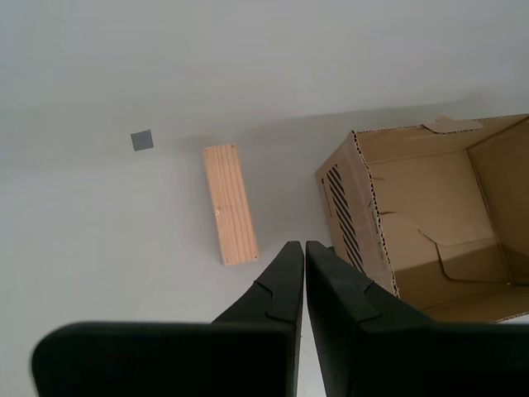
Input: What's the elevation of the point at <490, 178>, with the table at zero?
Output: It's 21mm up.
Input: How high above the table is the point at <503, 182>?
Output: It's 37mm up.
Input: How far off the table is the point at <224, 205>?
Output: Its height is 58mm.
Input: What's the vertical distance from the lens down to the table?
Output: It's 380mm up.
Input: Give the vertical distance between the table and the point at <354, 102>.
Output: It's 0mm up.
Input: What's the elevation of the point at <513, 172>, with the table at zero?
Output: It's 55mm up.
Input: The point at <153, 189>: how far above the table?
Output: Its height is 0mm.
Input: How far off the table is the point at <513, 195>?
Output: Its height is 45mm.
